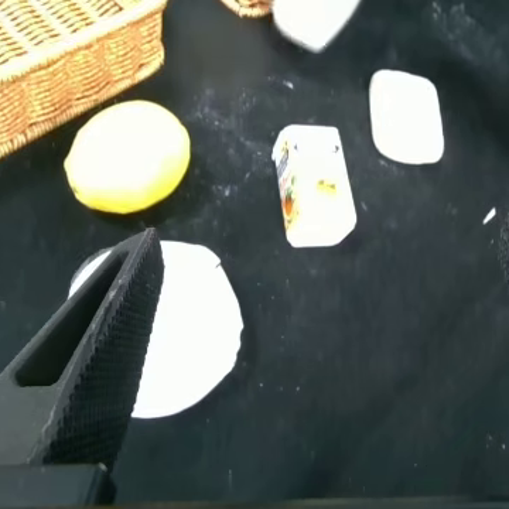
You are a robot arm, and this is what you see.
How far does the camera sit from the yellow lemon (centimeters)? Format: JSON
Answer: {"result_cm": 27.5}
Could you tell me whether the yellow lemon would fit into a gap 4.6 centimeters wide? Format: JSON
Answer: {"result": false}
